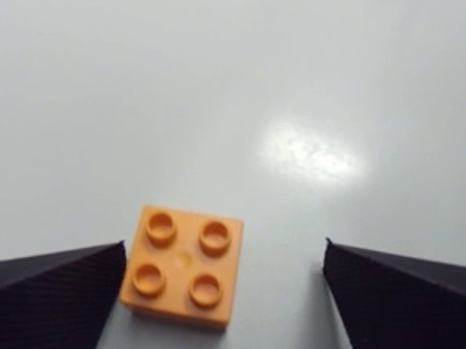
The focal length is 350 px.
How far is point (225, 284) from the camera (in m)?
0.093
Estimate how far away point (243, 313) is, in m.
0.105
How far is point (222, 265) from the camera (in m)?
0.096
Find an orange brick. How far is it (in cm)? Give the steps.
Position in the image: (178, 287)
Opposite edges: (129, 256), (235, 275)
Apparent size = √((235 - 129)² + (275 - 256)²) = 108 px
Actual size ≈ 3.0 cm
Depth = focal length · actual size / apparent size = 350 · 3.0 / 108 = 9.7 cm
